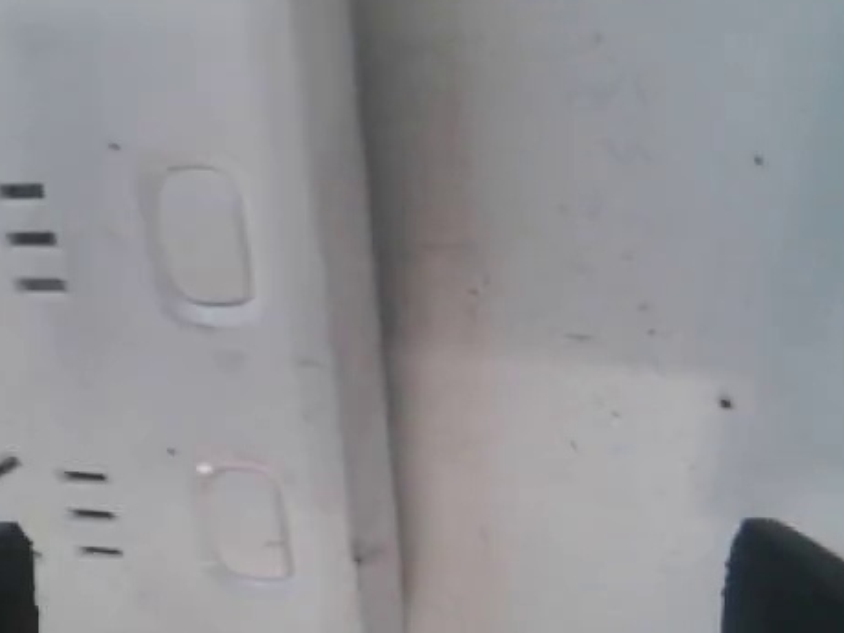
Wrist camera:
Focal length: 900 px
For a straight-on approach to the power strip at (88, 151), what lateral and vertical repositioning does the gripper need first? Round it. left: 4 cm, up: 5 cm
please estimate depth for the power strip
Round it. approximately 12 cm
